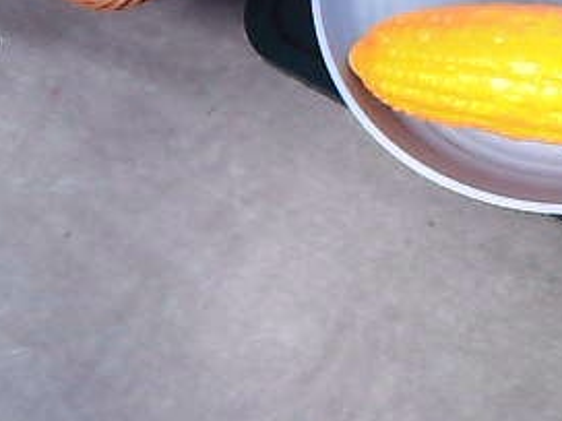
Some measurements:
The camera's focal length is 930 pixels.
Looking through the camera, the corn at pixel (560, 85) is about 0.293 meters away.
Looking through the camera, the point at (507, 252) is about 0.334 meters away.
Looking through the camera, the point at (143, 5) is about 0.423 meters away.
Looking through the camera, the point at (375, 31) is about 0.332 meters away.
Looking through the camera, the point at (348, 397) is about 0.341 meters away.
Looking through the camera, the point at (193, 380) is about 0.365 meters away.
